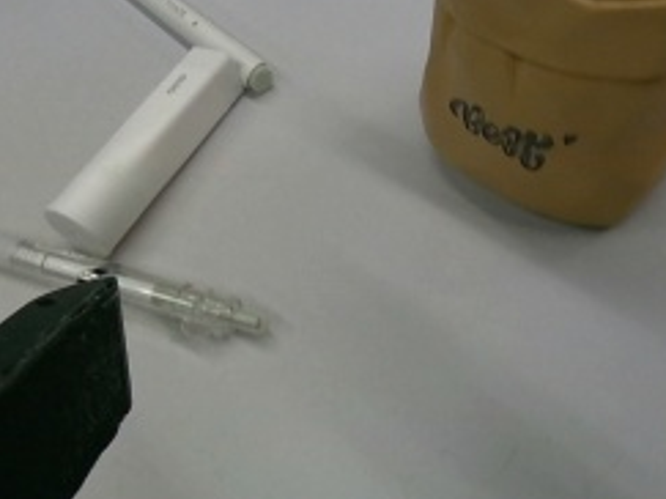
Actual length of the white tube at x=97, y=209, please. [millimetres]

Around 89 millimetres

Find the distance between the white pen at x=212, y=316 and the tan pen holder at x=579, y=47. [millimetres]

Around 126 millimetres

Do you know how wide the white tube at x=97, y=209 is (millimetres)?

Around 23 millimetres

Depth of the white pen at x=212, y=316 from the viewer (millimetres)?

Around 184 millimetres

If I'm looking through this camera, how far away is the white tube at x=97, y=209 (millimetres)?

Around 191 millimetres

